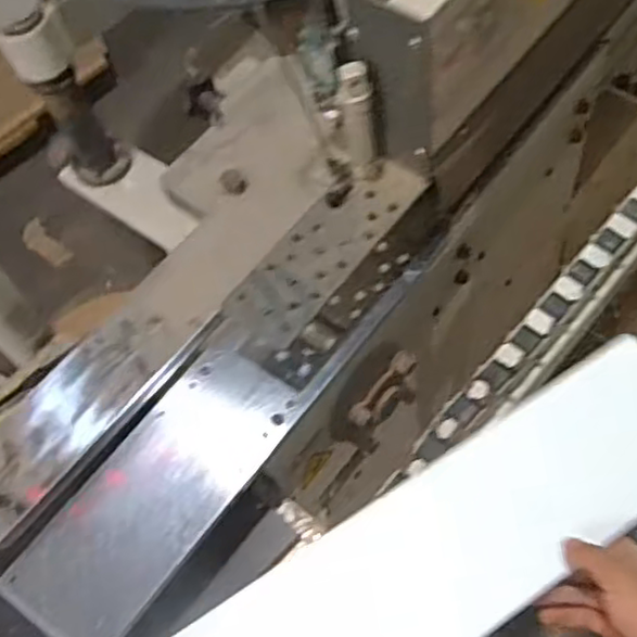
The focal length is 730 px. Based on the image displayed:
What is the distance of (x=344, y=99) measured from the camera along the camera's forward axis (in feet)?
2.196

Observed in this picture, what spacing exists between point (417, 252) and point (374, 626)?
394 millimetres

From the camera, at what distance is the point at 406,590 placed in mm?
562

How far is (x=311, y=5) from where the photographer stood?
0.702 m

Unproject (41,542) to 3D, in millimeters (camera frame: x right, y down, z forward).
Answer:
(-250, 211, 681)

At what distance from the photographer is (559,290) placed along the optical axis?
72.3 cm

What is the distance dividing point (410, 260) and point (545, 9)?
0.278m

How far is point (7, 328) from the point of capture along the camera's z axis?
83.1 cm

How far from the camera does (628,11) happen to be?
3.087 ft

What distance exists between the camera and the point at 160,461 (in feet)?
2.301

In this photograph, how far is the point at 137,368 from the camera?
2.439 feet

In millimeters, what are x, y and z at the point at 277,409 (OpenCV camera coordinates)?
(-37, 94, 715)

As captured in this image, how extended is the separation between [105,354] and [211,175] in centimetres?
23.4

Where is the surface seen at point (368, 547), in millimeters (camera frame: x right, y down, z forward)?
(43, 194, 586)

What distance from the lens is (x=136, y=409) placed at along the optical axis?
730mm
